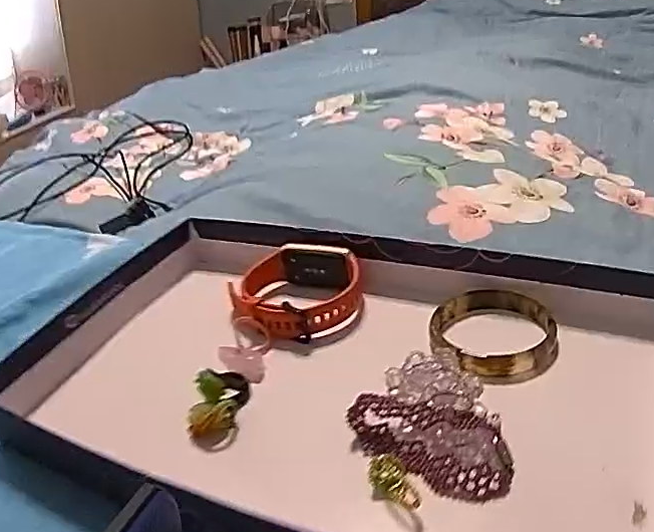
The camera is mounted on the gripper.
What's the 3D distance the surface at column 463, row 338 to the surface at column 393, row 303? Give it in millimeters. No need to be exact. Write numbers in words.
fifty millimetres
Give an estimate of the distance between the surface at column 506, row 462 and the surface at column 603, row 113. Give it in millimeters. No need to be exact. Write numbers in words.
eight hundred twenty-two millimetres
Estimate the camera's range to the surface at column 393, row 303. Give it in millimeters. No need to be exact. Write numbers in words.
three hundred twenty-eight millimetres
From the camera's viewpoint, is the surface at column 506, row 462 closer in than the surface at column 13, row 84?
yes
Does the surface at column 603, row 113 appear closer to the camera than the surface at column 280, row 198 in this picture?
no
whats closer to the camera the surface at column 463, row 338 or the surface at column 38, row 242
the surface at column 463, row 338
